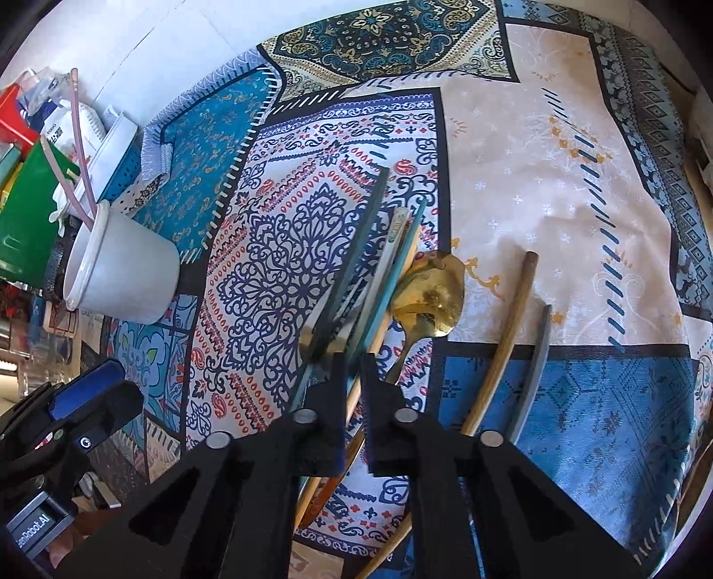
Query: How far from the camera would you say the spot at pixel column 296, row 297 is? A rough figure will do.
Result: 6 inches
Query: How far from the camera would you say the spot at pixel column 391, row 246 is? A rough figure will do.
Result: 6 inches
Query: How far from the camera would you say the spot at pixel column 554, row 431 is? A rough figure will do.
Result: 4 inches
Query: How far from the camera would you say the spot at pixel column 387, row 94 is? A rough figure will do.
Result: 7 inches
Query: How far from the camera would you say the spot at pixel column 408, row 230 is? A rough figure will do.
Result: 6 inches
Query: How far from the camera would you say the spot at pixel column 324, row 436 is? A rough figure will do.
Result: 3 inches
